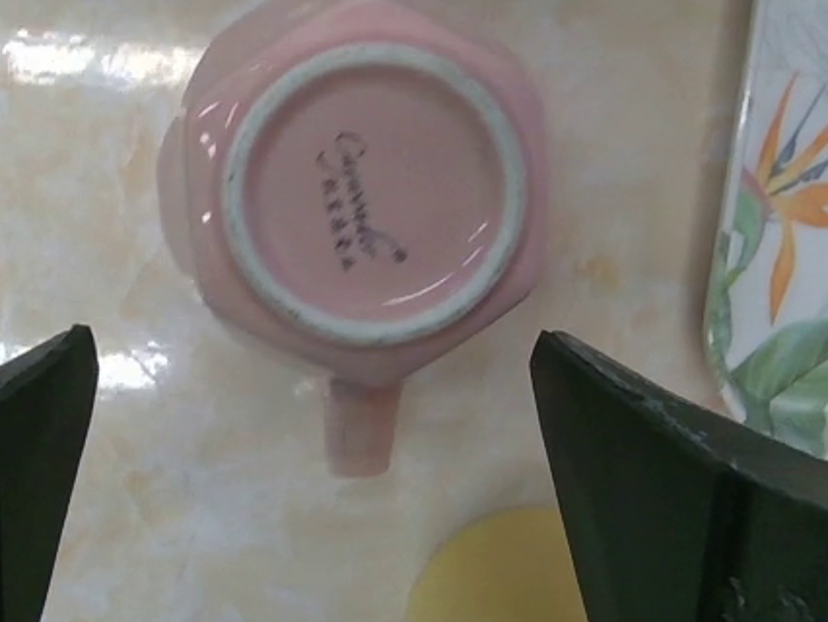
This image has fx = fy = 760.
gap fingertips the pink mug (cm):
4.4
